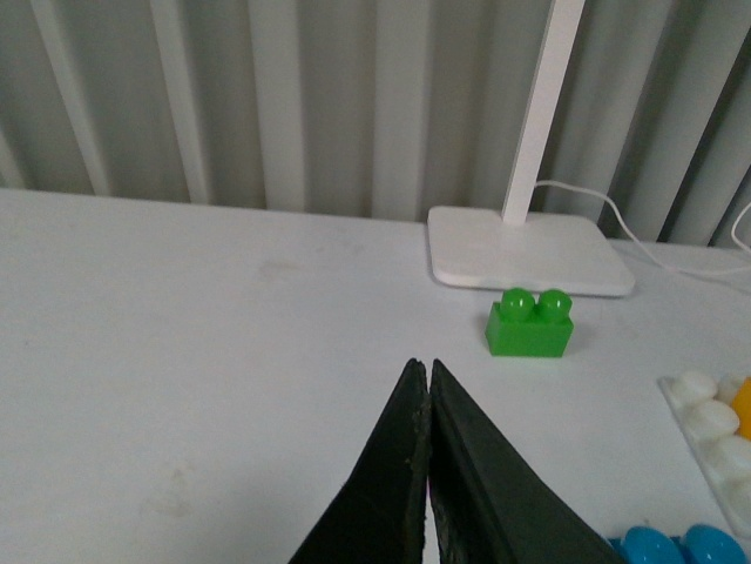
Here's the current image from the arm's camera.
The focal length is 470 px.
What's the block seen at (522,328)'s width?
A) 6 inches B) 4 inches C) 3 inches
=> C)
